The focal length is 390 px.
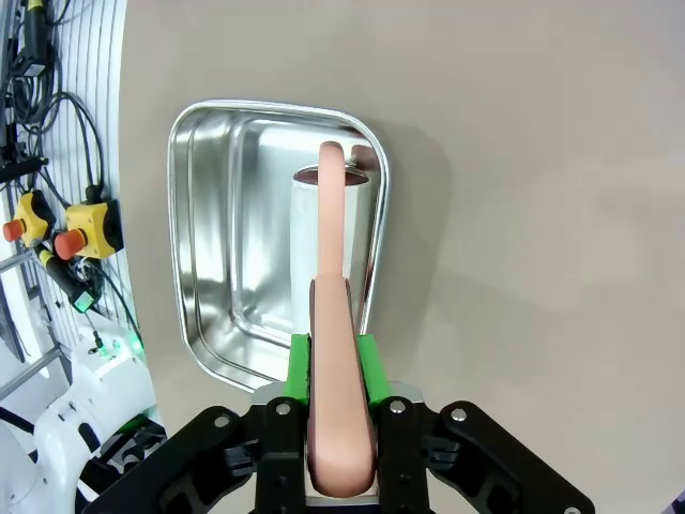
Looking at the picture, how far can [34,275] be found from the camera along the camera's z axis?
0.692 meters

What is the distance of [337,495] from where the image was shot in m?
0.090

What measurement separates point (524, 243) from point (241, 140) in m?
0.190

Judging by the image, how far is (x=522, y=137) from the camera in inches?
7.45

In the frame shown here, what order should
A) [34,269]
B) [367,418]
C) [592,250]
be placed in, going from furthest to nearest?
[34,269]
[592,250]
[367,418]

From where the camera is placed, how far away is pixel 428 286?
241 millimetres

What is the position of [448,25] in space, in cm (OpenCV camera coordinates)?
(5.8, -13.0, 17.9)

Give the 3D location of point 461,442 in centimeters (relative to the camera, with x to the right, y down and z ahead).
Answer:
(3.2, 4.9, 9.5)

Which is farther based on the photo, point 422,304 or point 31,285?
point 31,285

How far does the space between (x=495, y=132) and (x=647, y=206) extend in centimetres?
10.3

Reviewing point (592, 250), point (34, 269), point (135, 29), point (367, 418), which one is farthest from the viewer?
point (34, 269)

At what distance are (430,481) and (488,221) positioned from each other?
9.52 inches

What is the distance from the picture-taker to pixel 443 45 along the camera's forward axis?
18.4 centimetres

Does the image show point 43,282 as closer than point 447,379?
No

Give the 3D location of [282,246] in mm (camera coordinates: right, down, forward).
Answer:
(-43, -12, 266)

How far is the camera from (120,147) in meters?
0.286

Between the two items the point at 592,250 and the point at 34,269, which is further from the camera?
the point at 34,269

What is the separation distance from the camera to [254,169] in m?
0.250

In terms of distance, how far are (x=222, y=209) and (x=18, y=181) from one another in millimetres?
678

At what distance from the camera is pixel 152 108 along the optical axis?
0.261 metres

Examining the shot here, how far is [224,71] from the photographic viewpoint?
9.11 inches

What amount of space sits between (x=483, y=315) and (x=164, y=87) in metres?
0.280

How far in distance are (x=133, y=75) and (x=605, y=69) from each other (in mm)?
331
